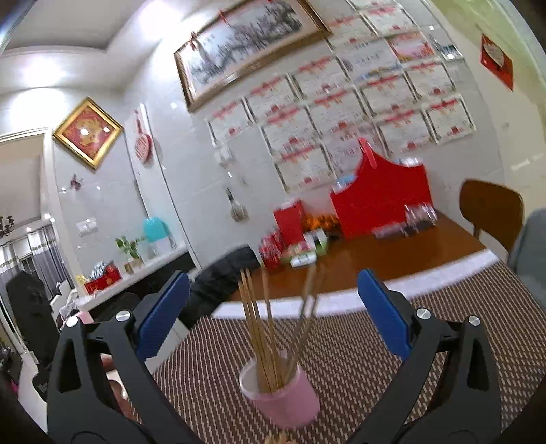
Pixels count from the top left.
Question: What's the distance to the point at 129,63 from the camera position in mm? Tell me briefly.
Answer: Depth: 1207 millimetres.

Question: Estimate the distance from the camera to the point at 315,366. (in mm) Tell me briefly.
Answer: It's 297 millimetres away.

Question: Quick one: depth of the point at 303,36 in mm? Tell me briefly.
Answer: Approximately 818 millimetres.

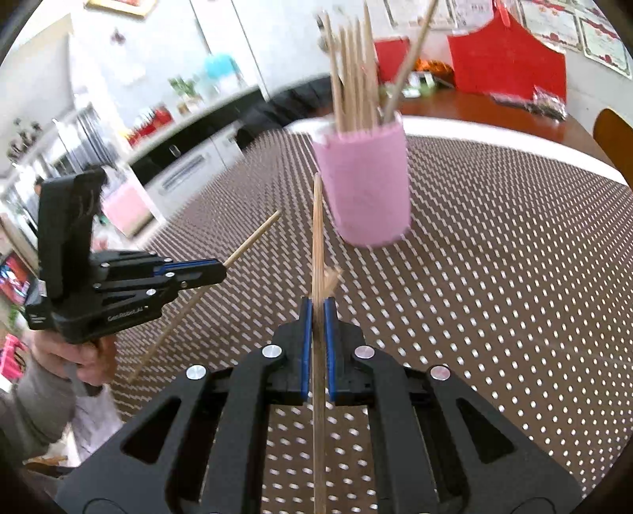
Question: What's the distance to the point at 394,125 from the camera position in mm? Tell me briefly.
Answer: Depth: 164 millimetres.

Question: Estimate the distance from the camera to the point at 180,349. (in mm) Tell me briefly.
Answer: It's 202 millimetres away.

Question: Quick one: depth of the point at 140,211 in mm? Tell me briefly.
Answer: Approximately 2217 millimetres.

